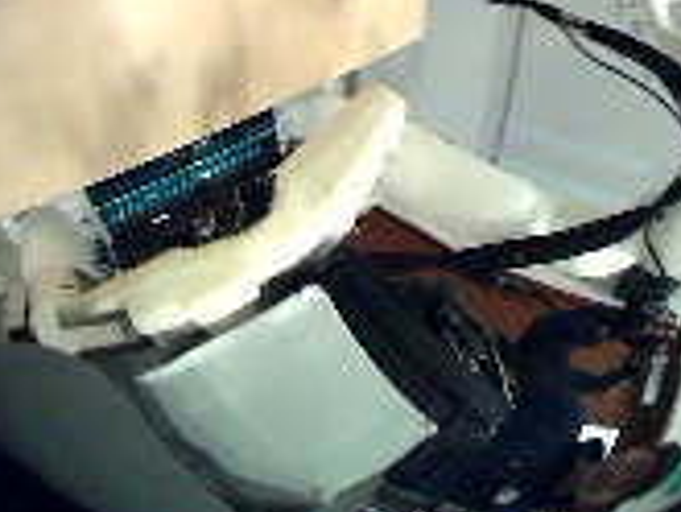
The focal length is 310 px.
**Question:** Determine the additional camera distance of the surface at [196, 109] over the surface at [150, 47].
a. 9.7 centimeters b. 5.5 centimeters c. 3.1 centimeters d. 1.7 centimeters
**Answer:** a

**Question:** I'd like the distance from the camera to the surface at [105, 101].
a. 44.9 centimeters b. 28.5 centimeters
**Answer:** b

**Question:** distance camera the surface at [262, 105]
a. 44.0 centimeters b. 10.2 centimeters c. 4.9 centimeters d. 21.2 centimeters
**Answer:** a

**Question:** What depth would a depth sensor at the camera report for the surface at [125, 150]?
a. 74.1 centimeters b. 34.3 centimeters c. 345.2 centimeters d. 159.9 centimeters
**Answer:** b

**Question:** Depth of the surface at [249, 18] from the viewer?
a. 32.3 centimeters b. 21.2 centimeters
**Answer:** a

